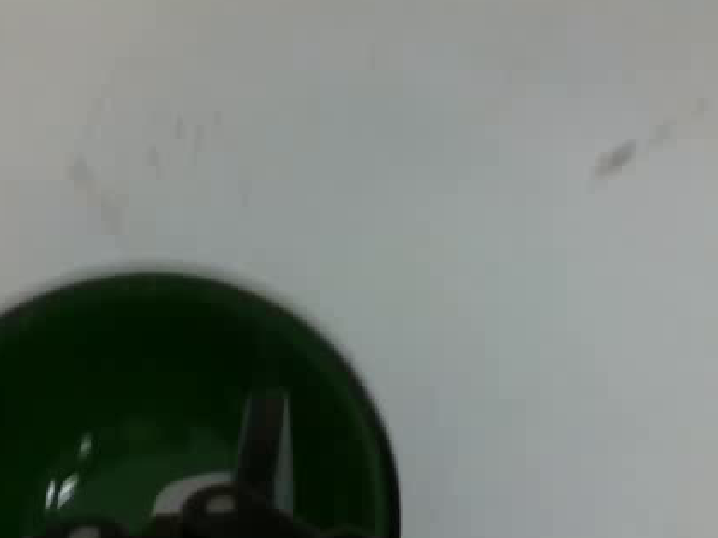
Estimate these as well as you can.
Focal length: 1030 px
> What depth would a depth sensor at the camera report for the bowl located at (108,442), in meters? Tell me briefly.
About 0.344 m.
> depth of pixel (192,427)
Answer in meters. Tell me briefly.
0.348 m, roughly.
> Quick check: how far is the bowl located at (108,442) from pixel (444,480), in meters? Tell me briefly.
Best guess: 0.113 m.
> For the log: distance between pixel (585,415) and pixel (256,317), in meters? Tell me briefly.
Roughly 0.120 m.
